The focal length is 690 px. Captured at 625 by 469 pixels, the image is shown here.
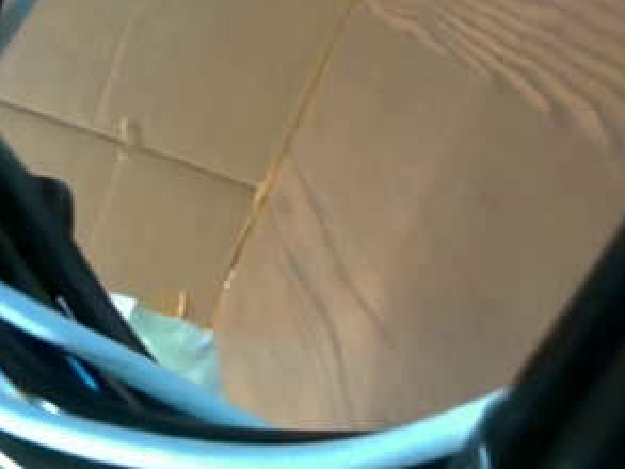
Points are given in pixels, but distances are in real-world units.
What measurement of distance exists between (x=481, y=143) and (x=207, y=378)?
0.611m

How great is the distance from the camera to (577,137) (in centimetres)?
36.0

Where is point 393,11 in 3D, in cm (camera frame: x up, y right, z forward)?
(21.0, 7.7, 65.7)

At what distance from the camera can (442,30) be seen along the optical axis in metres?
0.546

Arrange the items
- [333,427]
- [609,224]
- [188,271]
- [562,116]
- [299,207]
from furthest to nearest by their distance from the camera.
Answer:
[188,271] > [299,207] > [333,427] > [562,116] > [609,224]

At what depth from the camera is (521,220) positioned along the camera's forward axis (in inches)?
15.04

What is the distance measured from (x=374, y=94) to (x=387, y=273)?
0.204 metres

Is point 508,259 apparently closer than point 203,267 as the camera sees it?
Yes

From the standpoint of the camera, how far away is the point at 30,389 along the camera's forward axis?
75mm

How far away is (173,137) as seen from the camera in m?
0.818

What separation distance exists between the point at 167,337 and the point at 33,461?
0.892 meters

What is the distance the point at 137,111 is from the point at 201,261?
208 millimetres

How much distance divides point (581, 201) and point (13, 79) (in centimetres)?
63.4

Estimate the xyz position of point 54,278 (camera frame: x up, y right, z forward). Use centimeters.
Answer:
(-0.5, -2.8, 7.7)

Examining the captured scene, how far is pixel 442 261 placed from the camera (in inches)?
17.52

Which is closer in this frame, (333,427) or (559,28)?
(559,28)

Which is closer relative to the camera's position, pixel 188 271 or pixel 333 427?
pixel 333 427

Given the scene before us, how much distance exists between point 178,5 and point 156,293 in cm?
36.1

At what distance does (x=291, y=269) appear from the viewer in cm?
70.6

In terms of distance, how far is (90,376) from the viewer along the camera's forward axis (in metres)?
0.074

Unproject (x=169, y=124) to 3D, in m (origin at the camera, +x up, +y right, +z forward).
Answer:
(0.127, -0.165, 0.810)

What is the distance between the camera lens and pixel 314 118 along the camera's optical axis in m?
0.781

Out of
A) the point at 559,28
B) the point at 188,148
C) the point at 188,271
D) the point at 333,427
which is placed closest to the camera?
the point at 559,28
